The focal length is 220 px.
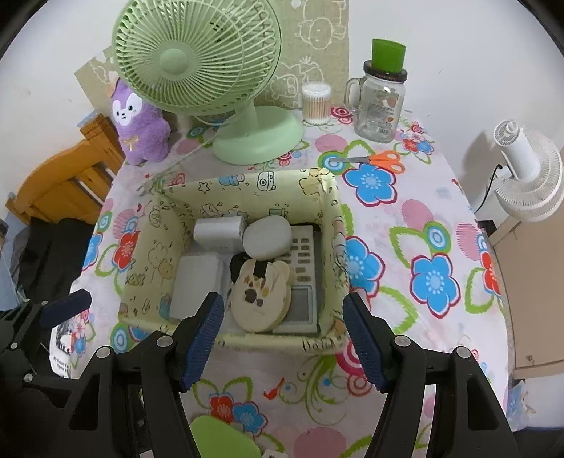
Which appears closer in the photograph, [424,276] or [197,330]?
[197,330]

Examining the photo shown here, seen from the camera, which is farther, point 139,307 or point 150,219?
point 150,219

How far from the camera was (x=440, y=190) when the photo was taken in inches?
11.51

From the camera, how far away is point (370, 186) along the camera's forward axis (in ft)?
1.015

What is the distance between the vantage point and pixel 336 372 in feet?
0.640

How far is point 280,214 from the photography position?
9.79 inches

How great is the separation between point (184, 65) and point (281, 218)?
20.2 cm

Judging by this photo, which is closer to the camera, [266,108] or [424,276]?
[424,276]

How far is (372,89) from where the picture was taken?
281 mm

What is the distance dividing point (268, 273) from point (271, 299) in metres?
0.028

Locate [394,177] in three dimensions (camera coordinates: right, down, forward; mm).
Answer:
(176, -82, 313)

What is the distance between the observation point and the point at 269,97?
0.420 meters

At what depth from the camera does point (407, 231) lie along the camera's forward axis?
0.265m

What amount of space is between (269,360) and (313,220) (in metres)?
0.165

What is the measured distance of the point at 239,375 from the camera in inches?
8.00

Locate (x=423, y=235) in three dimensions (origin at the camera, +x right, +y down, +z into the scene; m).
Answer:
(0.191, 0.006, 0.259)

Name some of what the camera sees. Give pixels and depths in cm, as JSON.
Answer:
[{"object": "calculator", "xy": [303, 278], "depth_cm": 22.3}]

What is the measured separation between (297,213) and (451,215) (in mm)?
241
